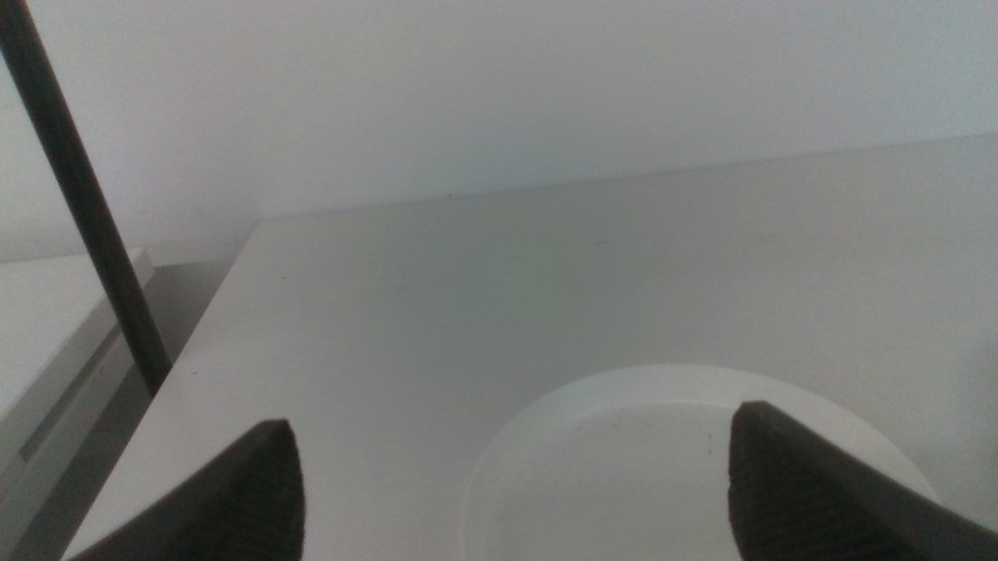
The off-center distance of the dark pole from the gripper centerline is 9.5 in to the left.
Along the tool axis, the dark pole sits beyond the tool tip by 10.9 in.
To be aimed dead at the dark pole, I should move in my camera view up.
